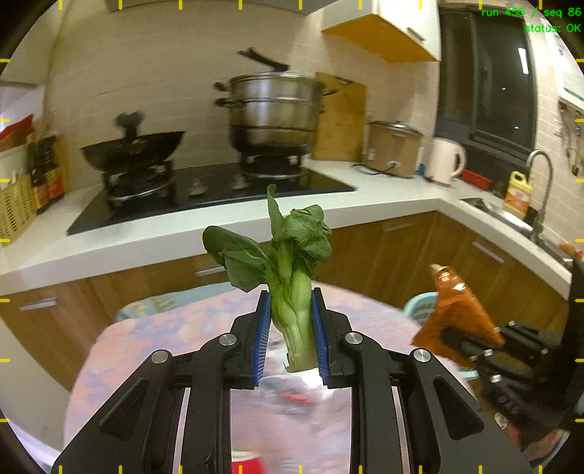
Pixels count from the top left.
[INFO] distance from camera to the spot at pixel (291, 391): 230 millimetres
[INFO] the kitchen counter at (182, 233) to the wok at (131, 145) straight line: 246 millimetres
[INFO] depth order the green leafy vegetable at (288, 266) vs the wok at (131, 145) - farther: The wok
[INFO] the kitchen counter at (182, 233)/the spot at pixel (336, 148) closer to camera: The kitchen counter at (182, 233)
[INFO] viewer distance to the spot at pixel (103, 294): 312 millimetres
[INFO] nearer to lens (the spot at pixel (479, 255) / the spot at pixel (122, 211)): The spot at pixel (122, 211)
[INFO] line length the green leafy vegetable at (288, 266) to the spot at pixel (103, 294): 419 millimetres
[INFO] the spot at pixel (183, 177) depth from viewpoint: 599 millimetres
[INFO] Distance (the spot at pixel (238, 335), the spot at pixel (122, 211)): 463 millimetres
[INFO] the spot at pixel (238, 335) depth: 81 millimetres
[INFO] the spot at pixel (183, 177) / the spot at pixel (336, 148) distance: 752 millimetres
